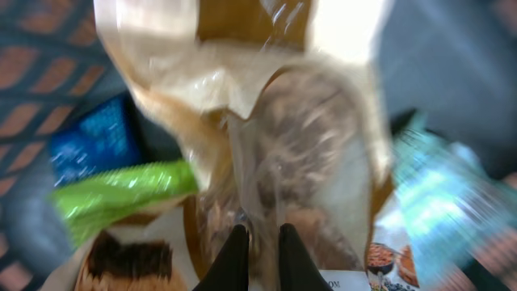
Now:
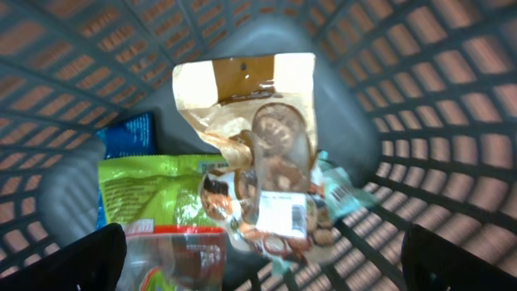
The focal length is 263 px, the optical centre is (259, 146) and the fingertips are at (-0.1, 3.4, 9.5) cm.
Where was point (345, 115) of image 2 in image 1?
[462, 51]
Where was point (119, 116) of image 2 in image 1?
[75, 111]
